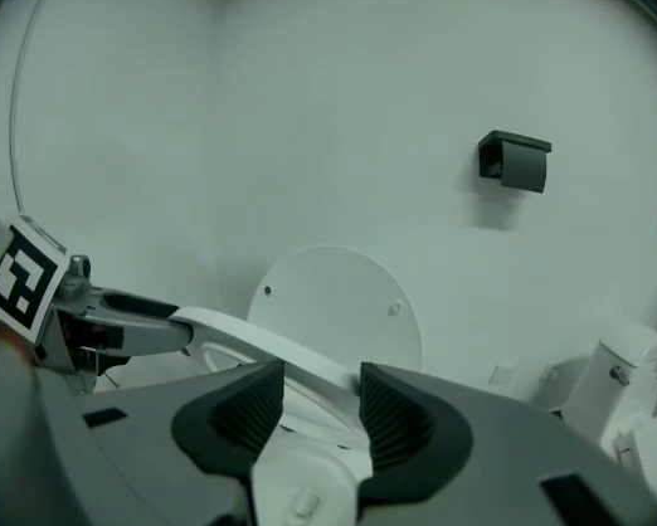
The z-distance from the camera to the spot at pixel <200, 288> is 0.773 m.
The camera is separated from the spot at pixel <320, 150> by 0.559 m.
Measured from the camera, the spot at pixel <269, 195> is 0.658 m away.
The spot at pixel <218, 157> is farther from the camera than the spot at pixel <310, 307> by 0.357 m.
